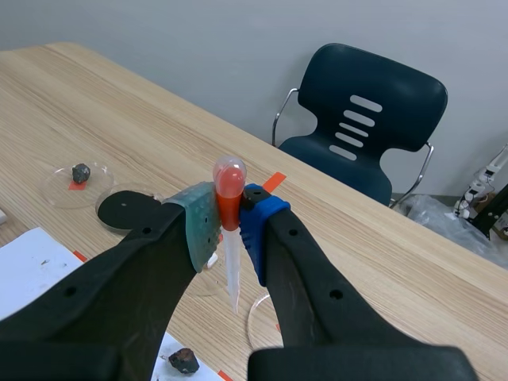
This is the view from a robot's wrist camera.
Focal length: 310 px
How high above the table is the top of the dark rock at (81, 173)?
17 mm
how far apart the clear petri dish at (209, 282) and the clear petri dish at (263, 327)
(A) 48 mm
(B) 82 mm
B
